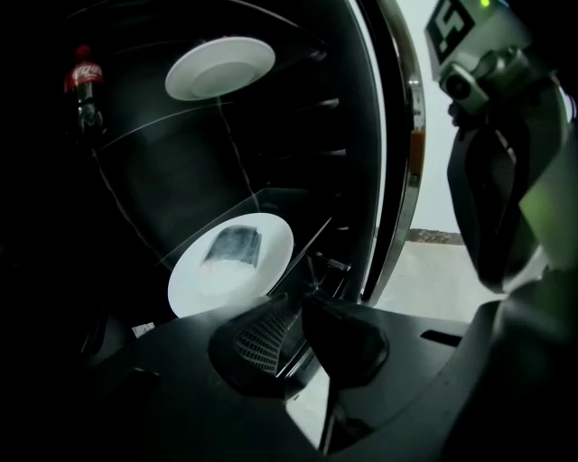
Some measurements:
Q: So which is further, the spot at pixel (403, 195) or the spot at pixel (373, 213)? Answer in a sentence.
A: Between the spot at pixel (403, 195) and the spot at pixel (373, 213), the greater distance from the camera belongs to the spot at pixel (373, 213).
Q: Which lies at the greater depth: the spot at pixel (280, 226) or the spot at pixel (393, 239)? Answer in a sentence.
A: In terms of distance to the camera, between the spot at pixel (280, 226) and the spot at pixel (393, 239) the larger belongs to the spot at pixel (393, 239).
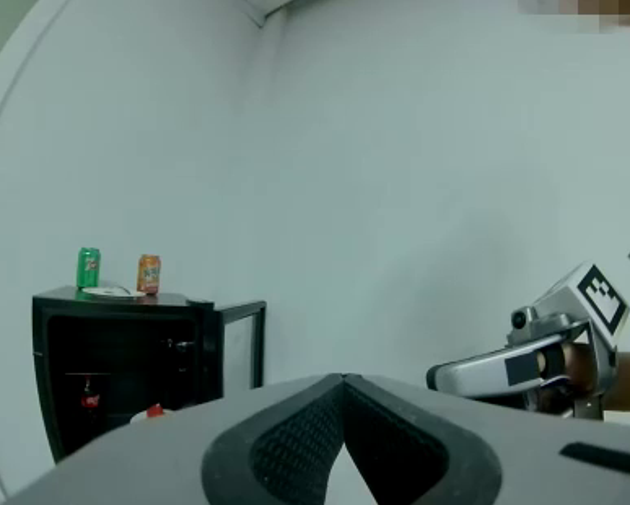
Q: So which is further, the spot at pixel (261, 111) or the spot at pixel (275, 342)? Answer in a sentence.
A: Between the spot at pixel (261, 111) and the spot at pixel (275, 342), the greater distance from the camera belongs to the spot at pixel (261, 111).
Q: Which lies at the greater depth: the spot at pixel (197, 183) or the spot at pixel (564, 238)? Answer in a sentence.
A: In terms of distance to the camera, between the spot at pixel (197, 183) and the spot at pixel (564, 238) the larger belongs to the spot at pixel (197, 183).
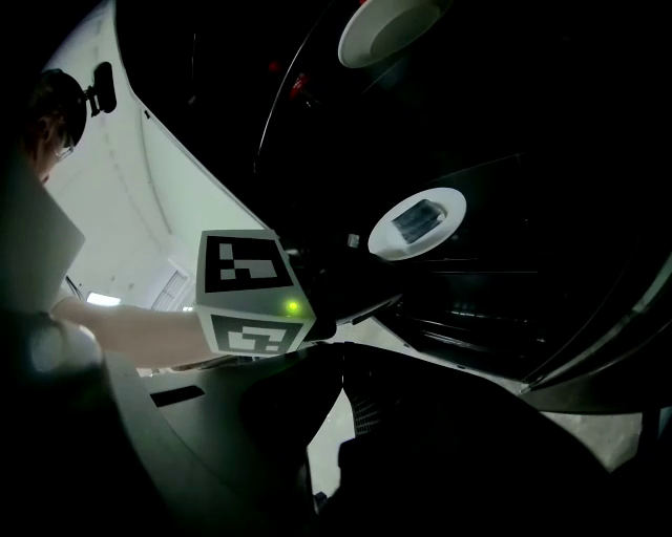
Q: So which is further, the spot at pixel (272, 239) or the spot at pixel (259, 297)? Answer in a sentence.
A: Between the spot at pixel (272, 239) and the spot at pixel (259, 297), the greater distance from the camera belongs to the spot at pixel (272, 239).
Q: Which lies at the greater depth: the spot at pixel (198, 282) or the spot at pixel (233, 233)? Answer in a sentence.
A: In terms of distance to the camera, between the spot at pixel (198, 282) and the spot at pixel (233, 233) the larger belongs to the spot at pixel (233, 233).
